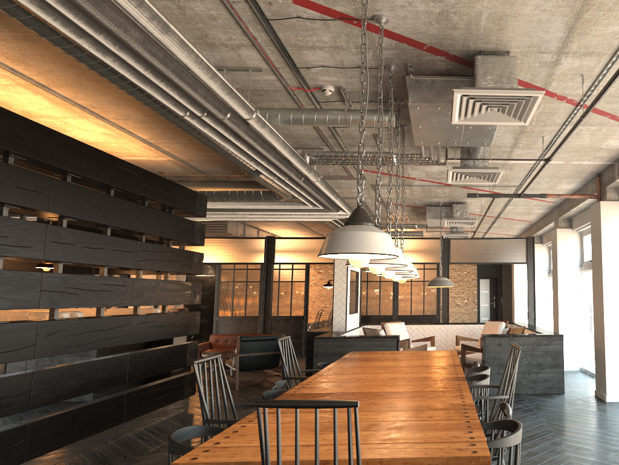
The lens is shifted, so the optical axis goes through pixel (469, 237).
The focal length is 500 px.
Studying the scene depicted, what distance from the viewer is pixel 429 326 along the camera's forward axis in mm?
10563

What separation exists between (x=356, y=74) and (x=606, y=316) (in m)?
4.55

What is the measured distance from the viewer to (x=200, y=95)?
3.35 meters

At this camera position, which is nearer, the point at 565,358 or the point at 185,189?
the point at 185,189

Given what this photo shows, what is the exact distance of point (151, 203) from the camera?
575cm

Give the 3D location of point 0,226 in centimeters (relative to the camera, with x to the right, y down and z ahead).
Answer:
(-337, -8, 362)

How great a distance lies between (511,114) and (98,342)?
430 centimetres

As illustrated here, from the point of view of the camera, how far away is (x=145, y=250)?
542cm

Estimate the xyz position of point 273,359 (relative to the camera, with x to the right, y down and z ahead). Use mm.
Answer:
(-3128, 1959, 8063)

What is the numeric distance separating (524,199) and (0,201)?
22.8 ft

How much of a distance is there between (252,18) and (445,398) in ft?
8.56

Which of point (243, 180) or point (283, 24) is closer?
point (283, 24)

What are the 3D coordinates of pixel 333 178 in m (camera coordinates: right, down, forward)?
(-1.97, -0.86, 7.30)

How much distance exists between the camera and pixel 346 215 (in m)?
8.36

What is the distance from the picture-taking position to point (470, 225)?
9528 millimetres

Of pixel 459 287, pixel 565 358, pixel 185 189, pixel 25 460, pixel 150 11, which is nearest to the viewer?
pixel 150 11

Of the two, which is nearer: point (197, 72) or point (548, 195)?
point (197, 72)

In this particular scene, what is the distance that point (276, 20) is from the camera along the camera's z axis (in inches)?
122

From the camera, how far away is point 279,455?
5.58 feet

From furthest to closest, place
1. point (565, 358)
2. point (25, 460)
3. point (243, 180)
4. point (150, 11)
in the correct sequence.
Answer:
point (565, 358), point (243, 180), point (25, 460), point (150, 11)

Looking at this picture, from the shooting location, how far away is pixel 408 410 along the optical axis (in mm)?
2622

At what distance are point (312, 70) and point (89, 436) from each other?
151 inches

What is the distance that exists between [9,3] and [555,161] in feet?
17.2
